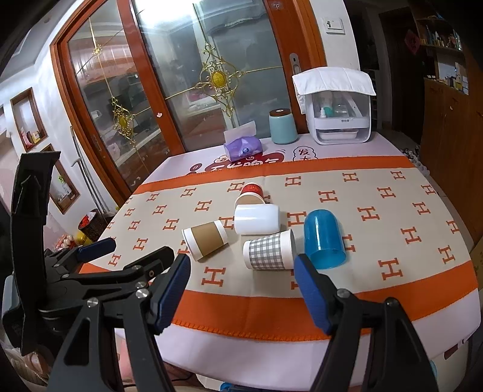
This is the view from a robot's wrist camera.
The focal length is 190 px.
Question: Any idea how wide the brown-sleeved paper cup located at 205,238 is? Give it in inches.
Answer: 2.3 in

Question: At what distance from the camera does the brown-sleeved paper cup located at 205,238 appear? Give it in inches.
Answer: 14.1 in

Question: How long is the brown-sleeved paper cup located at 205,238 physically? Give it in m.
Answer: 0.083 m

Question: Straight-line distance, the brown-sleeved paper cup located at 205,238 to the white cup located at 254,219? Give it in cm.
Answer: 10.4 cm

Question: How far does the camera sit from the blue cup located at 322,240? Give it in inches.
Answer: 10.8 in

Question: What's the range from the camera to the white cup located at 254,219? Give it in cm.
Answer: 36.9 cm

